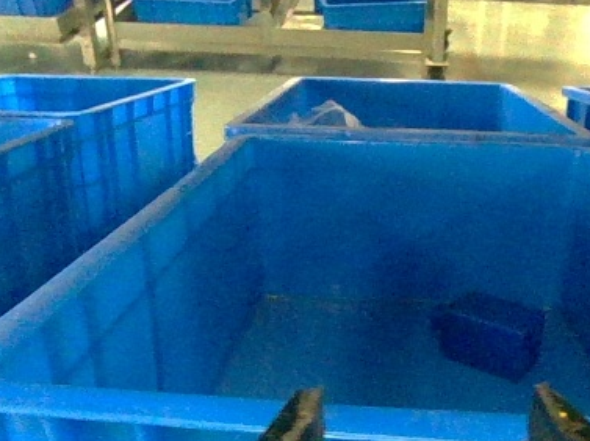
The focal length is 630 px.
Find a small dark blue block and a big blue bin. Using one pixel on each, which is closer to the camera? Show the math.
Small dark blue block: at (490, 332), depth ≈ 48.4 cm
Big blue bin: at (373, 424), depth ≈ 17.2 cm
Depths: 17.2 < 48.4
Answer: big blue bin
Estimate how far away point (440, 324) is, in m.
0.53
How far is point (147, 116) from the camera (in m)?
0.83
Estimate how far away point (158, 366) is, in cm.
33.8
